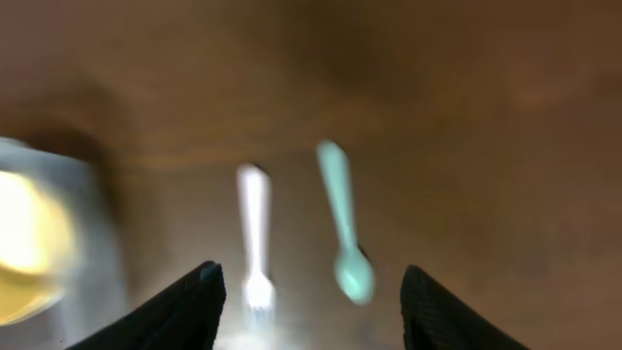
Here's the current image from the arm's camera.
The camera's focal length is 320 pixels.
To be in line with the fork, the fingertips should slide 5.4 centimetres left.
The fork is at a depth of 31.5 centimetres.
